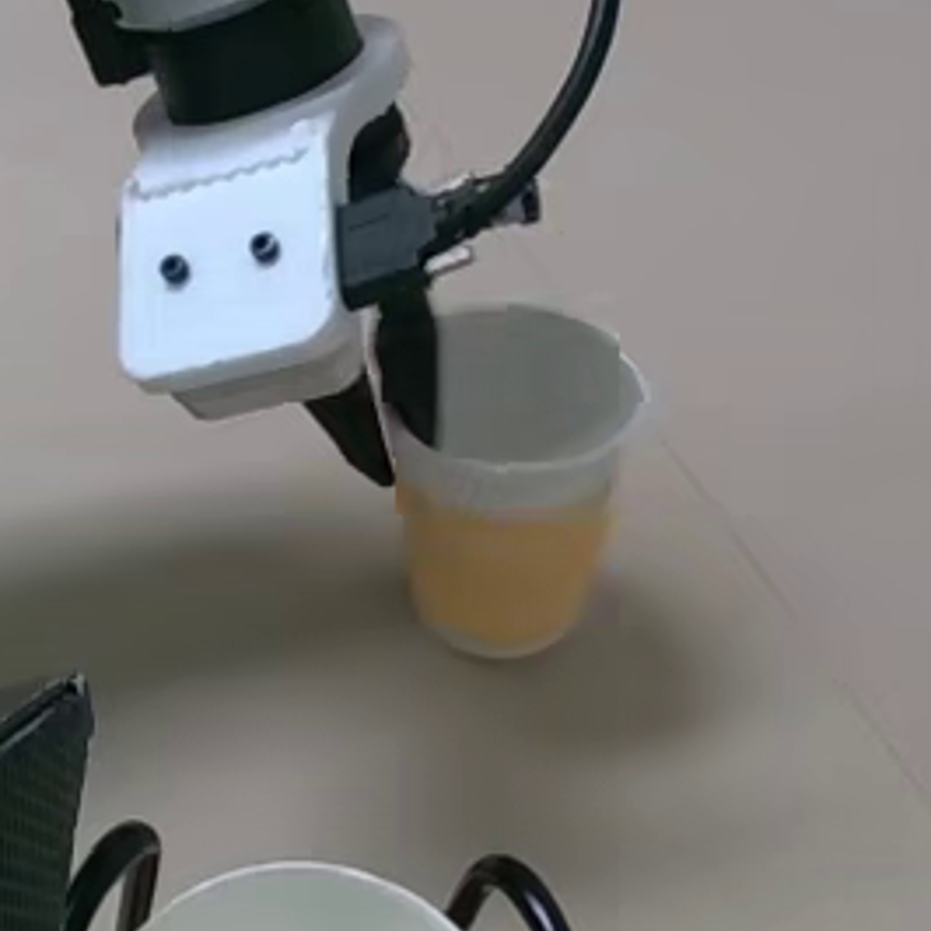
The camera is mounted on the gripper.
From end to end, how long is the cup?
102 millimeters
Please work out how wide the cup is.
64 millimeters
Report the depth value at the cup.
366 millimeters
